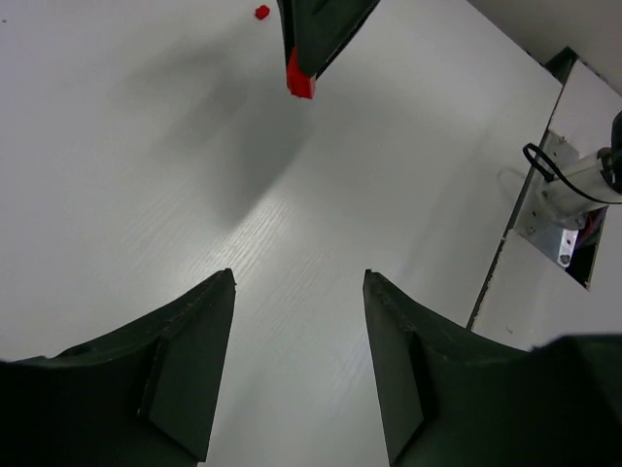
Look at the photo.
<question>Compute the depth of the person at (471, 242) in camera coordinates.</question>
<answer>The camera can't see the person from here.</answer>
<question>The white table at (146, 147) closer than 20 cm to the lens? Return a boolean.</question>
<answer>False</answer>
